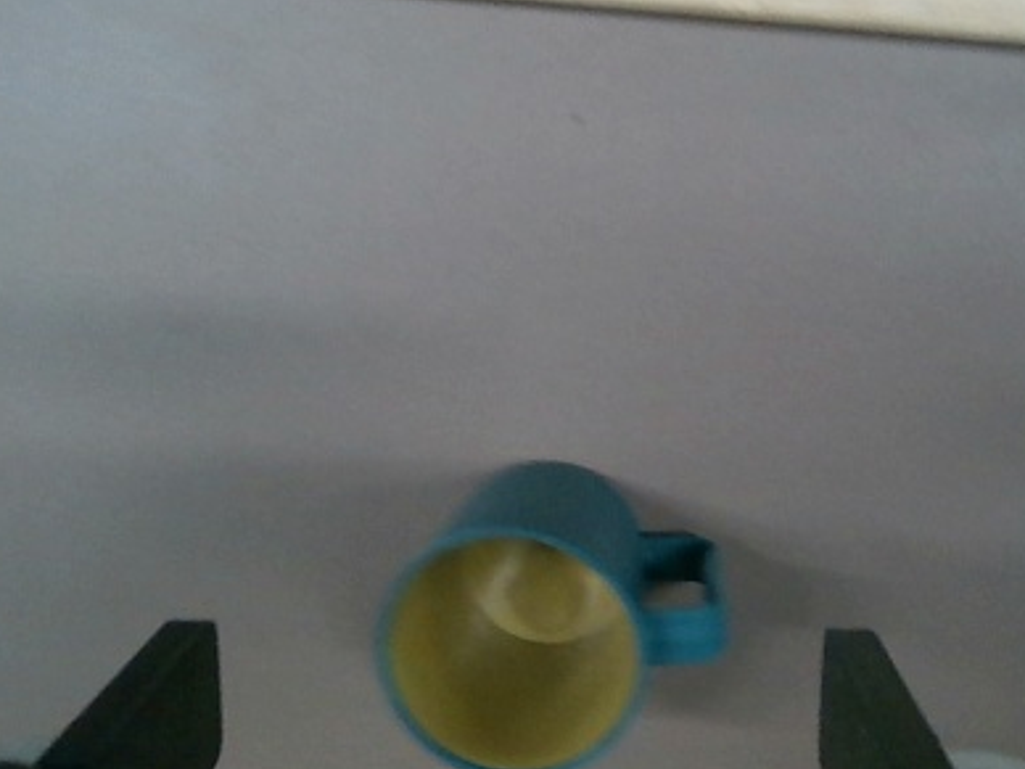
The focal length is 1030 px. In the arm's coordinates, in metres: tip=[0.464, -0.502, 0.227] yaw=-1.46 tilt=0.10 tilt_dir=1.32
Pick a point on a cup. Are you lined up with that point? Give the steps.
Cup: at (519, 624)
Spot straight below the gripper: (619, 422)
Error right in the picture ≈ -0.037 m
Error up in the picture ≈ -0.071 m
Picture right, in the arm's axes = (cos(yaw), sin(yaw)) = (cos(-1.46), sin(-1.46)) = (0.111, -0.994)
Picture up, in the arm's axes = (-sin(yaw), cos(yaw)) = (0.994, 0.111)
Move = error right × picture right + error up × picture up = -0.037 × (0.111, -0.994) + (-0.071) × (0.994, 0.111) = (-0.075, 0.029) m
Goal = tip + move = (0.464, -0.502) + (-0.075, 0.029) = (0.389, -0.473) m
Length of the move = √((-0.075)² + 0.029²) = 0.080 m
Lined up (within 0.02 m)? 0.080 ≥ 0.02, so no
